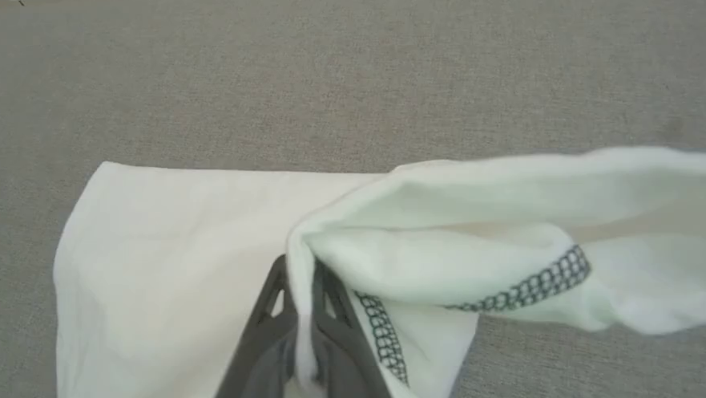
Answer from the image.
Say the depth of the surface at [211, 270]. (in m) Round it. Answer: around 0.20 m
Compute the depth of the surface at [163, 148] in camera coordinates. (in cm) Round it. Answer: around 27 cm
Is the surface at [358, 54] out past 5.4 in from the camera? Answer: yes
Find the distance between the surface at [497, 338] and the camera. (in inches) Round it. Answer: around 8 in
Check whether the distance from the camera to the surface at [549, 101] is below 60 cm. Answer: yes
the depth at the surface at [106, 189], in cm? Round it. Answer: around 25 cm
